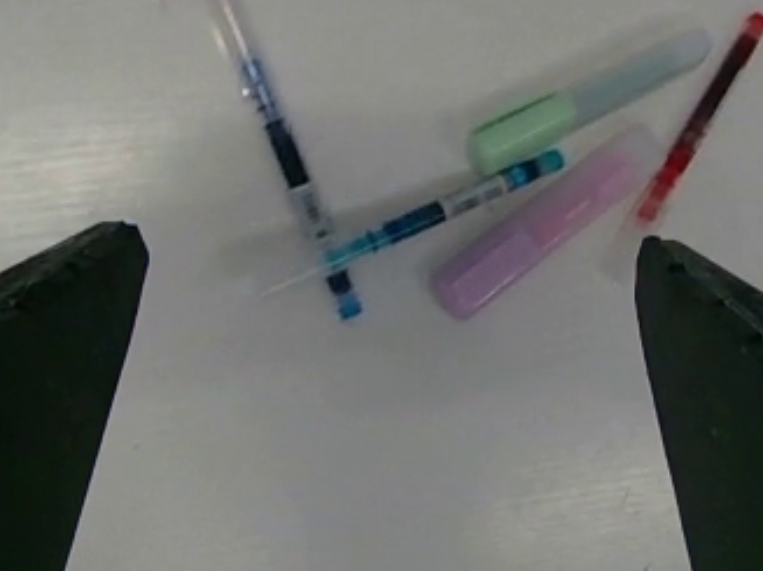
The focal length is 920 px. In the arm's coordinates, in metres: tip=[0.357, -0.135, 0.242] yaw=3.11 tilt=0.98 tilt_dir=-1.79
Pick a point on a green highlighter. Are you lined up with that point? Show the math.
Green highlighter: pixel (579, 101)
Where the gripper would land, going straight down: (261, 233)
Offset right in the picture ≈ 0.134 m
Offset up in the picture ≈ 0.056 m
Picture right, in the arm's axes = (cos(yaw), sin(yaw)) = (cos(3.11), sin(3.11)) = (-1.000, 0.032)
Picture up, in the arm's axes = (-sin(yaw), cos(yaw)) = (-0.032, -1.000)
Move = offset right × picture right + offset up × picture up = 0.134 × (-1.000, 0.032) + 0.056 × (-0.032, -1.000) = (-0.136, -0.052) m
New position = tip + move = (0.357, -0.135) + (-0.136, -0.052) = (0.221, -0.187) m
Distance to move = √((-0.136)² + (-0.052)²) = 0.146 m
Lined up (within 0.02 m)? 0.146 ≥ 0.02, so no
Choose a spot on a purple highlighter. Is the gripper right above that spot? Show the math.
Purple highlighter: pixel (533, 252)
Where the gripper would land, going straight down: (261, 233)
Offset right in the picture ≈ 0.113 m
Offset up in the picture ≈ -0.008 m
Picture right, in the arm's axes = (cos(yaw), sin(yaw)) = (cos(3.11), sin(3.11)) = (-1.000, 0.032)
Picture up, in the arm's axes = (-sin(yaw), cos(yaw)) = (-0.032, -1.000)
Move = offset right × picture right + offset up × picture up = 0.113 × (-1.000, 0.032) + (-0.008) × (-0.032, -1.000) = (-0.113, 0.012) m
New position = tip + move = (0.357, -0.135) + (-0.113, 0.012) = (0.244, -0.123) m
Distance to move = √((-0.113)² + 0.012²) = 0.114 m
Lined up (within 0.02 m)? 0.114 ≥ 0.02, so no
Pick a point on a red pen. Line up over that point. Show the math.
Red pen: pixel (701, 117)
Where the gripper would land, going straight down: (261, 233)
Offset right in the picture ≈ 0.194 m
Offset up in the picture ≈ 0.052 m
Picture right, in the arm's axes = (cos(yaw), sin(yaw)) = (cos(3.11), sin(3.11)) = (-1.000, 0.032)
Picture up, in the arm's axes = (-sin(yaw), cos(yaw)) = (-0.032, -1.000)
Move = offset right × picture right + offset up × picture up = 0.194 × (-1.000, 0.032) + 0.052 × (-0.032, -1.000) = (-0.196, -0.046) m
New position = tip + move = (0.357, -0.135) + (-0.196, -0.046) = (0.161, -0.181) m
Distance to move = √((-0.196)² + (-0.046)²) = 0.201 m
Lined up to begin with (within 0.02 m)? 0.201 ≥ 0.02, so no
